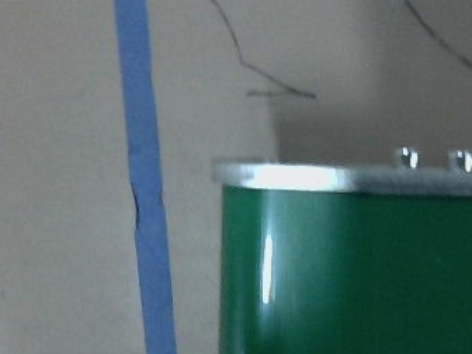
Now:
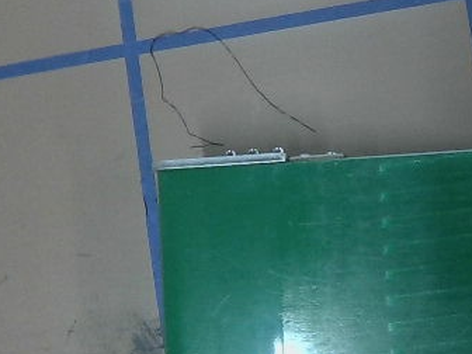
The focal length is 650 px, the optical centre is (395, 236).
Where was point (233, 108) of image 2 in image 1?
[342, 23]
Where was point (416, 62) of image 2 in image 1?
out of view
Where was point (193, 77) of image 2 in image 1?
out of view
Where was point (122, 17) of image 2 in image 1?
out of view
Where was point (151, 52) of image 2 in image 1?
out of view
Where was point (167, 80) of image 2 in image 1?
out of view
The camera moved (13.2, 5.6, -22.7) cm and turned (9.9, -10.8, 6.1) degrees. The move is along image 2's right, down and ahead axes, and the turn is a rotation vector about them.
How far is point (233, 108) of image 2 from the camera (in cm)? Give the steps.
Same point in image 1: (342, 23)
Lens distortion: small
Corrected for the turn = (342, 23) rotated by (-9.9, 10.8, -6.1) degrees = (449, 142)
Shift in x = 449 − 233 = 216 px
Pixels from centre = 449 − 395 = 54 px
Depth = (focal length × move right − pixels from centre × move ahead) / shift = (650 × 13.2 − 54 × (-22.7)) / 216 = (8580 − (-1225.8)) / 216 = 9805.8 / 216 = 45.4 cm
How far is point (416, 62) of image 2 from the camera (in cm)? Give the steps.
Same point in image 1: out of view, so can't triangulate
Estimated depth ≈ 44.7 cm
